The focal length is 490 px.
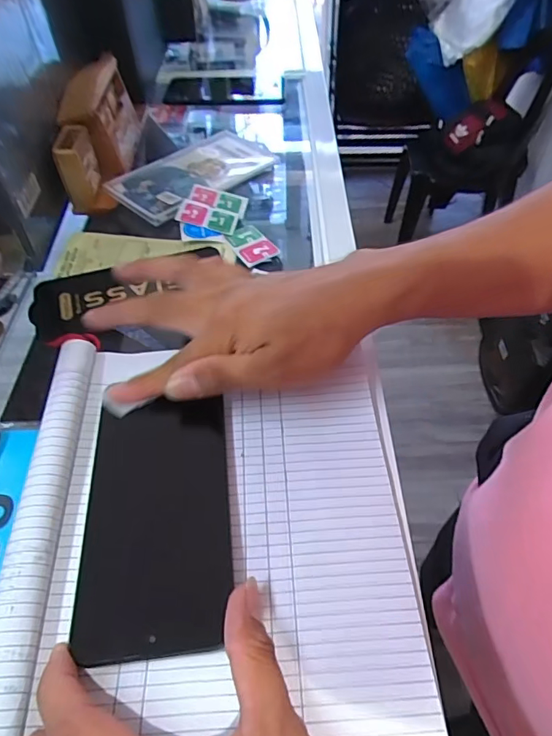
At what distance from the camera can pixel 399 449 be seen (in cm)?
145.3

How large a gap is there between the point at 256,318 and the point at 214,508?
124mm

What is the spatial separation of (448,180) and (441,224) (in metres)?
0.49

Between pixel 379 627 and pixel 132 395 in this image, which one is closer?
pixel 379 627

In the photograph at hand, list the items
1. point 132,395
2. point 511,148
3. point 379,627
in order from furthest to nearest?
point 511,148
point 132,395
point 379,627

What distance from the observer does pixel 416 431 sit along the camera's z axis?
1.50 meters

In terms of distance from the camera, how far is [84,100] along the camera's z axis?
47.7cm

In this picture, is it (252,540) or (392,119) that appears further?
(392,119)

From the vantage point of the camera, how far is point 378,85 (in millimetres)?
1961

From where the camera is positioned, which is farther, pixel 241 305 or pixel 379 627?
pixel 241 305

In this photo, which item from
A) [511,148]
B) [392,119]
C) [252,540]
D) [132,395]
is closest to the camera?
[252,540]

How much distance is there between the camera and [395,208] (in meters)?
2.19

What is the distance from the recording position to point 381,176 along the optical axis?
2202mm

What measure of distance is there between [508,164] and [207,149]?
1541 millimetres

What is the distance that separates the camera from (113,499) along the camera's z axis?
299 millimetres

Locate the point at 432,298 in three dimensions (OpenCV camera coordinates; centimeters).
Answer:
(10.0, -4.5, 31.4)

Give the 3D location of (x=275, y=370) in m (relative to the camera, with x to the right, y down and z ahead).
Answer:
(0.000, 0.001, 0.288)

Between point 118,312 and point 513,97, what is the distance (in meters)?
1.90

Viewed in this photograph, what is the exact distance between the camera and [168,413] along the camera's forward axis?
330 mm

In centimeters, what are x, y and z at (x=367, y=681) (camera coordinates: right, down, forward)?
(4.3, 14.6, 22.8)

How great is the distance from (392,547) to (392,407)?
4.271 feet

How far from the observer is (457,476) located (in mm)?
1429

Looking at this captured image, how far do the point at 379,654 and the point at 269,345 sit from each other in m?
0.17
